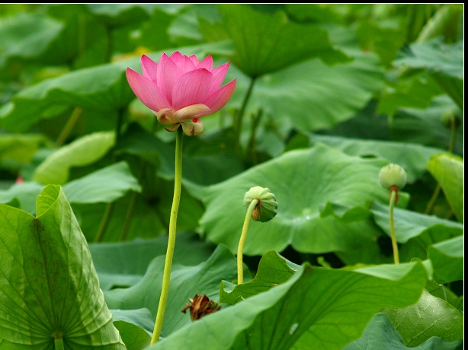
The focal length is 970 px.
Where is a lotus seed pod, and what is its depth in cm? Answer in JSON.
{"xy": [263, 203], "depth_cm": 166.9}
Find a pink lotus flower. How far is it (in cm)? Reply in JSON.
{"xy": [181, 89], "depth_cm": 151.7}
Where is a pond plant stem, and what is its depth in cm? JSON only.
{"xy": [169, 251], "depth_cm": 157.0}
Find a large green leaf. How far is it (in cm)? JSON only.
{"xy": [251, 345], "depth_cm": 145.6}
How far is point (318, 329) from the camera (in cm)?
151.7
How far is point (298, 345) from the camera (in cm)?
153.5
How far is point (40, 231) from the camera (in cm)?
158.9
